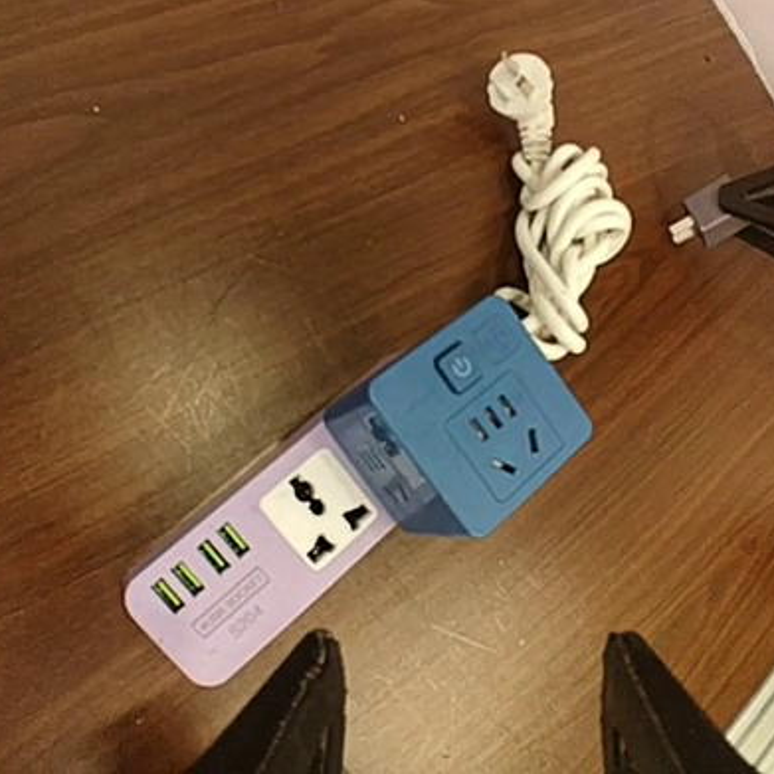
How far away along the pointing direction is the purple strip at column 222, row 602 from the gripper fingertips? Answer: approx. 8.4cm
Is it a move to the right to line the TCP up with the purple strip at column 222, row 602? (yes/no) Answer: no
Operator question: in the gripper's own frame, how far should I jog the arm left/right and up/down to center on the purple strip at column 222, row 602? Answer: 8.7cm left, then 8.9cm down
